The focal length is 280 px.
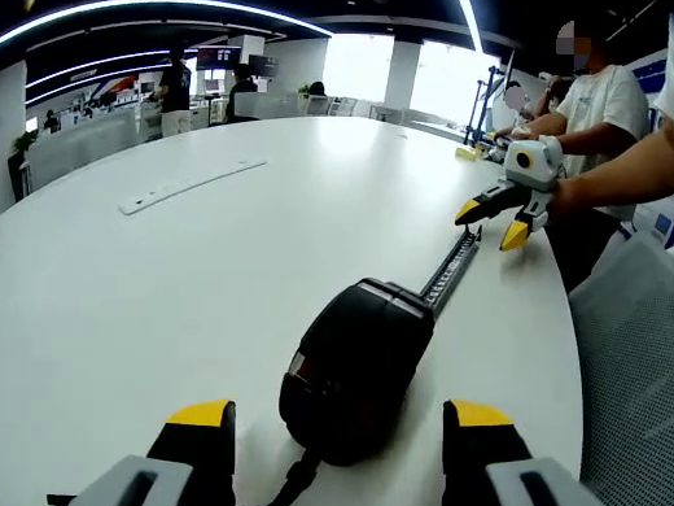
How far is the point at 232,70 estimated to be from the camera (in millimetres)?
2889

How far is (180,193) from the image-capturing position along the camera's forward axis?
1.221 feet

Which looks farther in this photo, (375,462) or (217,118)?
(217,118)

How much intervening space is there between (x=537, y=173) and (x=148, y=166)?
739 millimetres

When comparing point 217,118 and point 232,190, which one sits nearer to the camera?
point 232,190

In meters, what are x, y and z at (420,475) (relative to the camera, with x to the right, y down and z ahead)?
(0.044, 0.120, 0.107)

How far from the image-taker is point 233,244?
0.887 feet

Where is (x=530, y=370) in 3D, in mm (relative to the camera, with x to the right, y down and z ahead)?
(163, 95, 171)

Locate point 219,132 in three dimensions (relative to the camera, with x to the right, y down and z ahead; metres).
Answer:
(-0.412, -0.426, 0.832)

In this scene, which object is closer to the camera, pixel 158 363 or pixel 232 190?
pixel 158 363

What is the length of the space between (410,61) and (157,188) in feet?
19.278

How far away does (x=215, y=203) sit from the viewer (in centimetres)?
35.1

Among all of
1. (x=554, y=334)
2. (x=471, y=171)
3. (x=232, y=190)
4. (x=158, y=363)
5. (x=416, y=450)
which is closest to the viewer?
(x=416, y=450)

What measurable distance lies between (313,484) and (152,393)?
11.1 centimetres

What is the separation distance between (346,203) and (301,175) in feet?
0.428

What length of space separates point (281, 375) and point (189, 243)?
0.185 metres

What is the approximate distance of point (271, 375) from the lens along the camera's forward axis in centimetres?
15.5

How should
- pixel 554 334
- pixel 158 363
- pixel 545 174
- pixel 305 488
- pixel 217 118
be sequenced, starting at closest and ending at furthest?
pixel 305 488 < pixel 158 363 < pixel 554 334 < pixel 545 174 < pixel 217 118

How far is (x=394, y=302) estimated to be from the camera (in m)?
0.105

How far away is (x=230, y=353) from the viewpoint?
16.3cm

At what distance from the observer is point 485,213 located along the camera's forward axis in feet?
1.081

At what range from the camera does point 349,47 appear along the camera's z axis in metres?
4.889

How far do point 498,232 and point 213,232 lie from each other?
1.380 feet
